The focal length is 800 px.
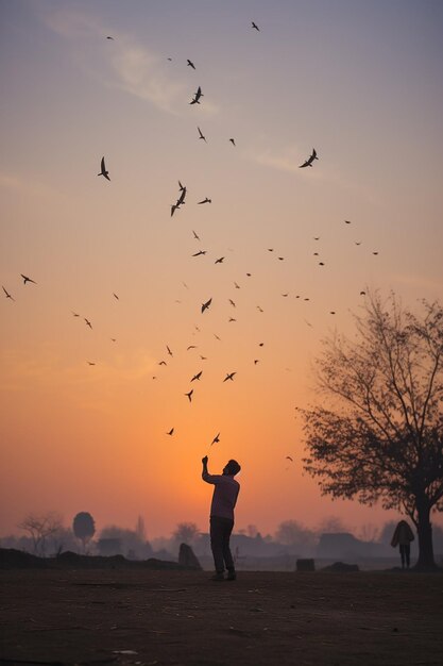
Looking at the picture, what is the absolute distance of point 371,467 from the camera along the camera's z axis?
128ft

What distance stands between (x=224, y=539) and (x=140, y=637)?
779 centimetres

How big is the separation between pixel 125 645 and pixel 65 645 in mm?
517

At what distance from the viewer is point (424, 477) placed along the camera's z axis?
124ft

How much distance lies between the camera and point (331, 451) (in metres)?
39.3

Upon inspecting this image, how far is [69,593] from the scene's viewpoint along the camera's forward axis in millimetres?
12250

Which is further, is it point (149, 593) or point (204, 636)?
point (149, 593)

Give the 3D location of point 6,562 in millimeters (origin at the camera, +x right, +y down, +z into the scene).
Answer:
(-6241, 6658, 23203)

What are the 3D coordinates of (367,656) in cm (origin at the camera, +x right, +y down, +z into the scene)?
(122, 271, 670)

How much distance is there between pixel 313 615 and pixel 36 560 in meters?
15.8

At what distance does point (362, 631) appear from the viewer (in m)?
8.45

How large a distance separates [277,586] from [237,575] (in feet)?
12.7

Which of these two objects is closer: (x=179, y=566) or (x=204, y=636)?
(x=204, y=636)

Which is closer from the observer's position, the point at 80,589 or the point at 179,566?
the point at 80,589

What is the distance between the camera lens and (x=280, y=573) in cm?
1947

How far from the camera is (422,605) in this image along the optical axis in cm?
1227

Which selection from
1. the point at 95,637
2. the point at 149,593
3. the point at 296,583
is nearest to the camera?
the point at 95,637

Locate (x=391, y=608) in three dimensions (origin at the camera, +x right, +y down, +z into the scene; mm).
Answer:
(2525, 4079, 11852)

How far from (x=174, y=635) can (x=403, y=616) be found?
4.25 metres

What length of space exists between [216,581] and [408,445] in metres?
25.2

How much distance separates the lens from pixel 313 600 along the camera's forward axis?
484 inches

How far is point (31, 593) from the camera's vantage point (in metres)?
12.0

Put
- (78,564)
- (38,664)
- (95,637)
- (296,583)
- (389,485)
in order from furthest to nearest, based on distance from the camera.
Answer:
1. (389,485)
2. (78,564)
3. (296,583)
4. (95,637)
5. (38,664)
